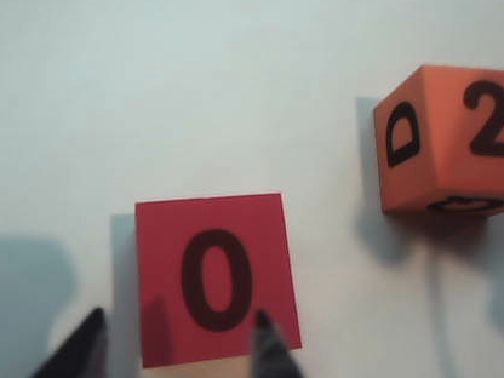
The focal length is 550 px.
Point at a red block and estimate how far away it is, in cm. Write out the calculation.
Pixel: (212, 253)
Edges: (208, 198), (221, 356)
Size in the image = √((221 - 208)² + (356 - 198)²) = 159 px
True size ≈ 4.9 cm
Distance = focal length · true size / size in the image = 550 · 4.9 / 159 = 16.9 cm
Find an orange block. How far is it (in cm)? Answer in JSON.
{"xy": [465, 142], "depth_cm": 20.9}
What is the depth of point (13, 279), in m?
0.216
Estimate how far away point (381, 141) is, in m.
0.253
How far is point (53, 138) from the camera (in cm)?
23.8
